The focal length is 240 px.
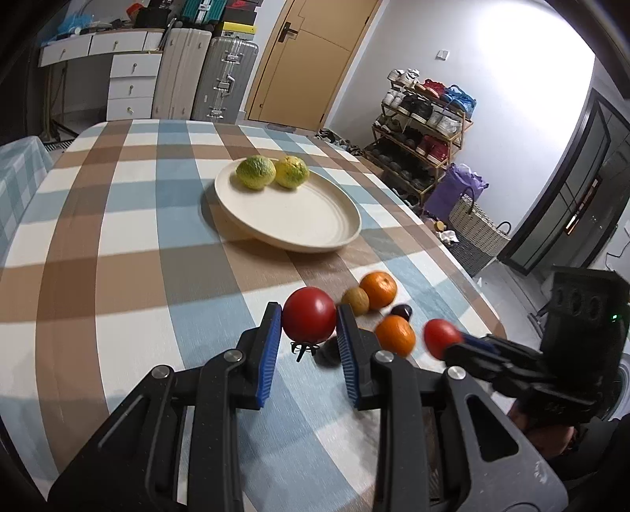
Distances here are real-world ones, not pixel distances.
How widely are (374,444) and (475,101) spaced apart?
1878 mm

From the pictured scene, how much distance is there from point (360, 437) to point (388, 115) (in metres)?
2.135

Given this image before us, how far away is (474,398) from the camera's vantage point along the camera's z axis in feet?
0.177

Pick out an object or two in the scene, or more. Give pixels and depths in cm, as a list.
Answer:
- checked tablecloth [118,244]: 18.2 cm
- shoe rack [425,130]: 147.7 cm
- cream plate [299,221]: 31.3 cm
- wooden door [315,59]: 189.1 cm
- red tomato [309,320]: 11.6 cm

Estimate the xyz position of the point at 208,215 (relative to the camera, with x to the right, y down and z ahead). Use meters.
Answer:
(-0.116, -0.036, 0.261)

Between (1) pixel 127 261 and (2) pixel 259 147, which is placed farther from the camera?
(2) pixel 259 147

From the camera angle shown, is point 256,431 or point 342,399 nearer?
point 256,431

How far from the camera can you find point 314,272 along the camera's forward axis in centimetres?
25.8

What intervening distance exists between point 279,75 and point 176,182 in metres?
2.237

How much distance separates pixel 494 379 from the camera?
0.105 metres

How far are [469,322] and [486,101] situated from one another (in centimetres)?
180.2

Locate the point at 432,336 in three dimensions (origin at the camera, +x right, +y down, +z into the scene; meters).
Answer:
(0.085, 0.061, 0.142)

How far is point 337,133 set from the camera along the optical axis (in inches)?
98.09

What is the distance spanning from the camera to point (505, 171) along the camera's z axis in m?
1.191

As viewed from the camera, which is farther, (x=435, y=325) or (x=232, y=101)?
(x=232, y=101)

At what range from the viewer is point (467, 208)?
3.213 feet

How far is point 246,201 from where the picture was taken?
0.298 metres

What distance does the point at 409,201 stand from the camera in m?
1.641
